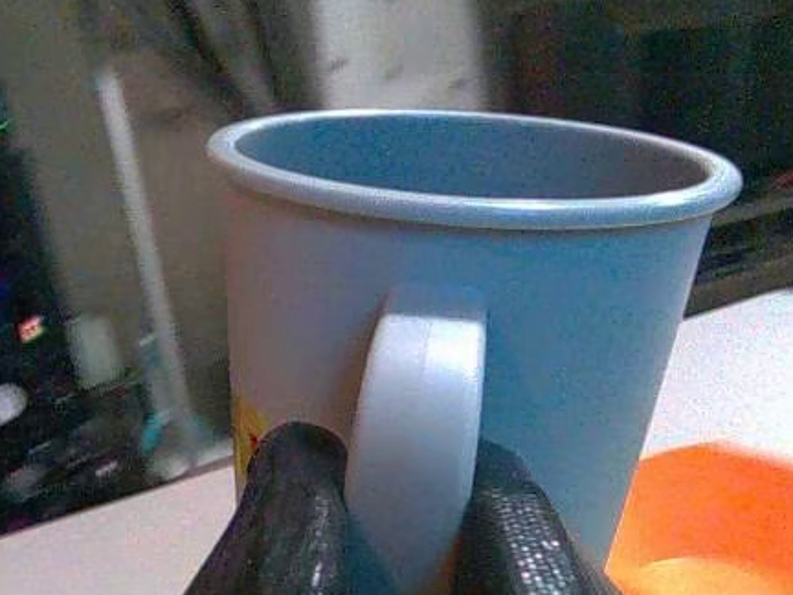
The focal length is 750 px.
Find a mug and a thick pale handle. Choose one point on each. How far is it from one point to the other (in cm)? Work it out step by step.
Mug: at (452, 278), depth ≈ 9.0 cm
Thick pale handle: at (419, 404), depth ≈ 7.5 cm
Gap across the image ≈ 1.6 cm
Depth gap = 9.0 − 7.5 = 1.5 cm
Distance = √(gap across the image² + depth gap²) = √(1.6² + 1.5²) = 2.2 cm
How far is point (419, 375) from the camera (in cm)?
7.7
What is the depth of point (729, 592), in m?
0.401
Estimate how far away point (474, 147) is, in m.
0.155
